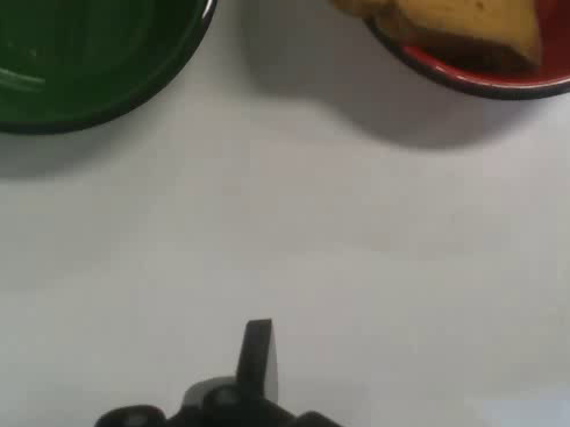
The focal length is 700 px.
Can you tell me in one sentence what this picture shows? A dark green bowl and a red bowl holding something yellowish-brown sit at the top of a plain white surface, with part of a black gripper poking in at the bottom.
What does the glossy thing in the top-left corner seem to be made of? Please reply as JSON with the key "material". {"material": "glazed ceramic or enamelled metal"}
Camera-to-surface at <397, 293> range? I'd estimate 34.2 centimetres.
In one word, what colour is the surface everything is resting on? White
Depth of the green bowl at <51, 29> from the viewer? Roughly 33.6 centimetres from the viewpoint.
